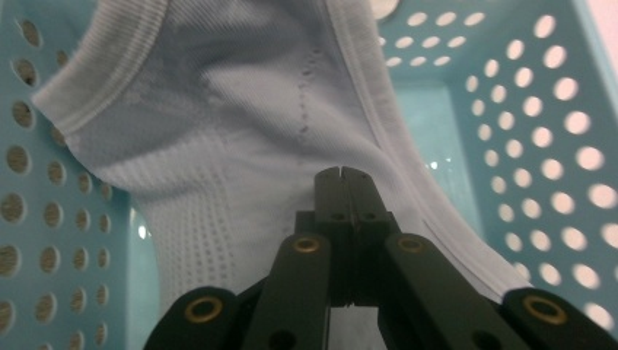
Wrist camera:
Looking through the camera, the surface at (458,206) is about 183 millimetres away.
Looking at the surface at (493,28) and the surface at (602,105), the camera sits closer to the surface at (602,105).
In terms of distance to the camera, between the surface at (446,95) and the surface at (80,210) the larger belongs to the surface at (446,95).
